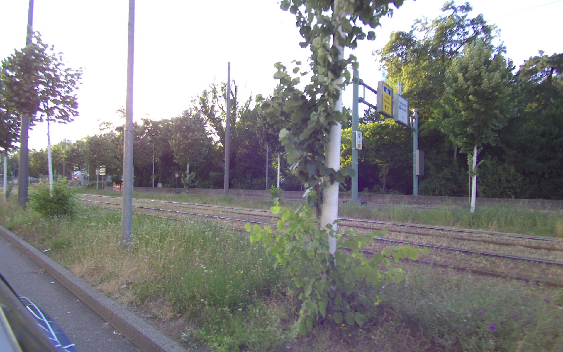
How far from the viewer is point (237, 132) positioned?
34.7m

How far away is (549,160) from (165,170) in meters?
46.8

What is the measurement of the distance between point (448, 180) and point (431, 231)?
18.4 meters

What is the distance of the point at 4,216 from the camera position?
1007 cm

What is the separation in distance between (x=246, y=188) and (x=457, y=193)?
72.9ft

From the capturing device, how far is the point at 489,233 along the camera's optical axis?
8.31 meters

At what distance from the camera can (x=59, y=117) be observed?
9.58m

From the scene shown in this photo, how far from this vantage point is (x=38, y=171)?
56.4 metres

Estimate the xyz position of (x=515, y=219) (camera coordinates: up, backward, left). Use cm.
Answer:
(-137, -936, -762)

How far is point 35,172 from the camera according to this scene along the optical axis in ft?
184

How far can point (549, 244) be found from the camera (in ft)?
21.8

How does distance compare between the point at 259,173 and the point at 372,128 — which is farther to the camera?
the point at 259,173

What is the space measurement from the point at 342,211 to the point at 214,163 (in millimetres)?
30422

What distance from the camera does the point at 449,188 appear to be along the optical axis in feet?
74.5

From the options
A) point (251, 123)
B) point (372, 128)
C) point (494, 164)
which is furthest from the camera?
point (251, 123)

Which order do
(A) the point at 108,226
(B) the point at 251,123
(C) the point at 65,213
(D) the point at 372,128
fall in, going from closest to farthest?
(A) the point at 108,226
(C) the point at 65,213
(D) the point at 372,128
(B) the point at 251,123

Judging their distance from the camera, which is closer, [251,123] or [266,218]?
[266,218]

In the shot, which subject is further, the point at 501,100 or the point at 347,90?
the point at 501,100

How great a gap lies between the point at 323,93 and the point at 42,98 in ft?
31.1

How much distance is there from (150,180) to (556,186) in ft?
173

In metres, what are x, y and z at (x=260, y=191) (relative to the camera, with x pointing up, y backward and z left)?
(-1.82, -33.63, 1.92)

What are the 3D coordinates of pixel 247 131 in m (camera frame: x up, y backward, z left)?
(5.10, -35.30, 3.54)

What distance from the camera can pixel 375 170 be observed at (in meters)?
30.8
